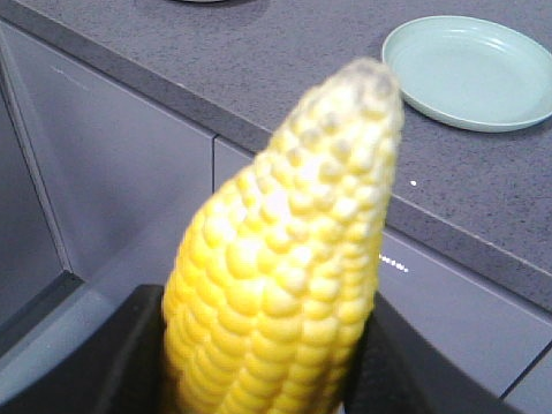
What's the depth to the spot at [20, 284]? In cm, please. around 120.2 cm
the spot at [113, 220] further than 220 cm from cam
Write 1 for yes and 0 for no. 0
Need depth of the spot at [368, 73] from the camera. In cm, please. around 8.7 cm
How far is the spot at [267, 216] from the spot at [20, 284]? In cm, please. around 124.2 cm
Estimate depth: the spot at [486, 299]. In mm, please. around 552 mm
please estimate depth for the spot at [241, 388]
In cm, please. around 10.1 cm
